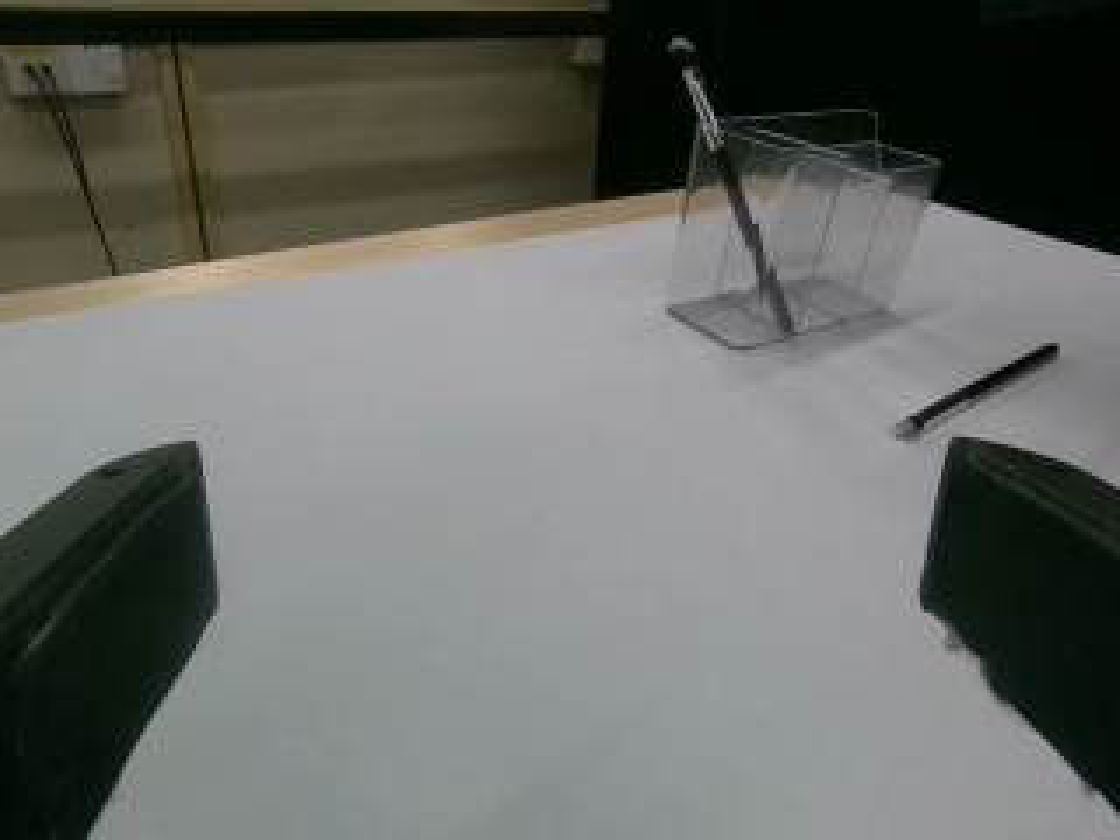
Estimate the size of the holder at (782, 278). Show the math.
Real span ≈ 12.6 cm
Edge pixels: (785, 338), (823, 114)
Span in the image = sqrt((823 - 785)^2 + (338 - 114)^2) = 227 px
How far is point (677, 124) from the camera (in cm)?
131.6
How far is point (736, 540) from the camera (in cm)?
26.2
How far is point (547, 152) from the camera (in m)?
1.834
